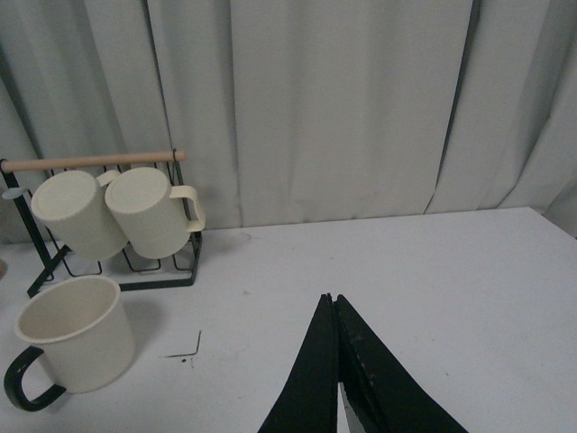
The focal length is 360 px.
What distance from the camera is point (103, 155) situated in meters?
0.530

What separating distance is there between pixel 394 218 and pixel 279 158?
0.824 feet

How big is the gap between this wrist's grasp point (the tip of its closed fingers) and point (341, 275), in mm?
432

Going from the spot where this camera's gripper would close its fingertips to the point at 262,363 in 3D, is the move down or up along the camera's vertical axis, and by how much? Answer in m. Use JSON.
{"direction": "down", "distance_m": 0.134}

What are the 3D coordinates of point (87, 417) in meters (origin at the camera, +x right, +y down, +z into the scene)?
(-0.195, 0.191, 0.345)

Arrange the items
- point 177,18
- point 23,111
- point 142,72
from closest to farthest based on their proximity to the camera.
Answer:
point 177,18 → point 142,72 → point 23,111

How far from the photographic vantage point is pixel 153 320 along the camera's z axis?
45.4 centimetres

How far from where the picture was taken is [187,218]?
1.621 ft

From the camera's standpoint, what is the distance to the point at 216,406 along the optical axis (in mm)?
352

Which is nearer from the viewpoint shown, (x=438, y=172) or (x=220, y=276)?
(x=220, y=276)

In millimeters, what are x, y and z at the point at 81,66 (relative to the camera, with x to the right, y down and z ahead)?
(-267, -199, 458)

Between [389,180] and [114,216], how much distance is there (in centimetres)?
41.8

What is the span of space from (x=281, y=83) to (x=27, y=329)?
1.307ft

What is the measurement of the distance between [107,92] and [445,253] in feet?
1.784

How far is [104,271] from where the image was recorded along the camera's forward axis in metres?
0.531

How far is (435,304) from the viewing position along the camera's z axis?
0.467 meters

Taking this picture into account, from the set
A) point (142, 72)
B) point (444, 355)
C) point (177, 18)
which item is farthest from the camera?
point (142, 72)

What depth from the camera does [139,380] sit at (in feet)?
1.243

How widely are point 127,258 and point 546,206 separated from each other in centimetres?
74.2

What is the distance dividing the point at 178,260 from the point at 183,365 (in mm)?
188

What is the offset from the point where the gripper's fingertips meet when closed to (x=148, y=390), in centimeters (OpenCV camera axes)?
(-15.3, 15.3, 26.8)

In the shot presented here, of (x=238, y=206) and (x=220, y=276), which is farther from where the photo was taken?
(x=238, y=206)

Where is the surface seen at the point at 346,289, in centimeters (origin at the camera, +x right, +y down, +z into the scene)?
(8.0, 9.4, 49.8)

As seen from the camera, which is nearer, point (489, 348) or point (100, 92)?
point (489, 348)

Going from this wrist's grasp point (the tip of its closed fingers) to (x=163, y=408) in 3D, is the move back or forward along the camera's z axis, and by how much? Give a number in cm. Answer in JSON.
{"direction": "forward", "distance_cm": 25.1}

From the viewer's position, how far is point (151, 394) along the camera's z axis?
1.195 ft

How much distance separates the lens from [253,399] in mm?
358
